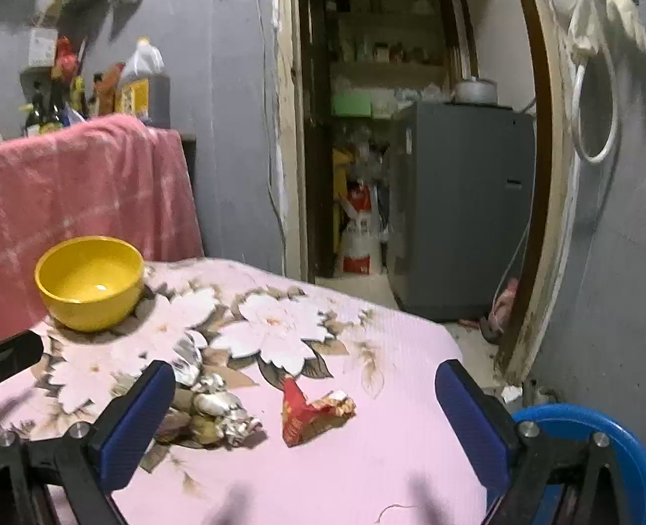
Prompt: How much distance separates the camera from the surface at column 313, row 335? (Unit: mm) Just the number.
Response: 277

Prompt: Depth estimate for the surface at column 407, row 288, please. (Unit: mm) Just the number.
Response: 1145

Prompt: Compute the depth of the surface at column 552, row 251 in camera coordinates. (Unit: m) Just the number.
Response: 0.664

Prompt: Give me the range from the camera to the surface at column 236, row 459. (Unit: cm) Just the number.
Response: 16.7

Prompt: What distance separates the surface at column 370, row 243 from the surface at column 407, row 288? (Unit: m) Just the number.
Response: 0.535

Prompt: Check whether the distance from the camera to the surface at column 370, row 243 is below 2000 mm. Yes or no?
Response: yes

